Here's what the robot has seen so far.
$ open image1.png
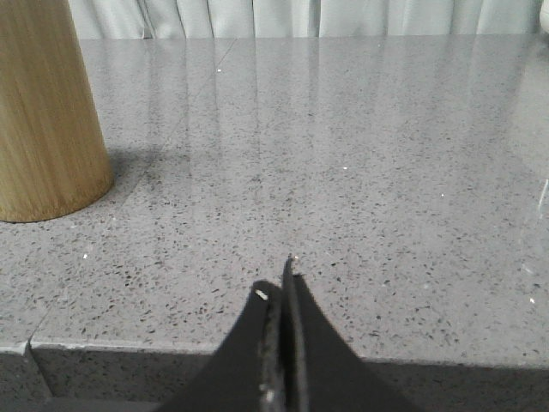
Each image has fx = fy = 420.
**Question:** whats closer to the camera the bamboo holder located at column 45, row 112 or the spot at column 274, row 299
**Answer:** spot at column 274, row 299

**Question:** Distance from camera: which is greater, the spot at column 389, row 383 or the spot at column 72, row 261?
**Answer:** spot at column 72, row 261

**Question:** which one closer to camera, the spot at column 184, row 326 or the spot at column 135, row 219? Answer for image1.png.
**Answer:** spot at column 184, row 326

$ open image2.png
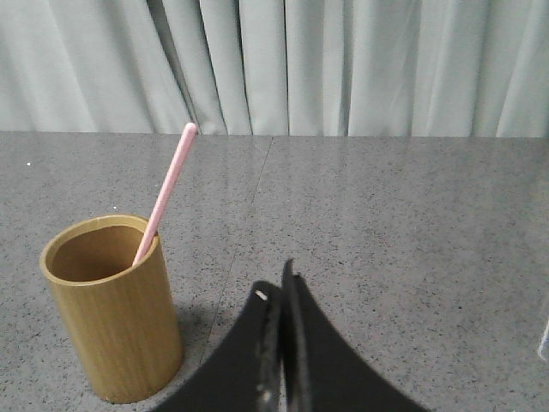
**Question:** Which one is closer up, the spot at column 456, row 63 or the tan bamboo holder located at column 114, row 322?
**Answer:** tan bamboo holder located at column 114, row 322

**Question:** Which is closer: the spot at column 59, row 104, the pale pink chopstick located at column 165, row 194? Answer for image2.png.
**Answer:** pale pink chopstick located at column 165, row 194

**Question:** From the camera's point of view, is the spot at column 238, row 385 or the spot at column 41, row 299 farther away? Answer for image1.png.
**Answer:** spot at column 41, row 299

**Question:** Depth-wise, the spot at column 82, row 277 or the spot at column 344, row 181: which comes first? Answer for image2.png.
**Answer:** spot at column 82, row 277

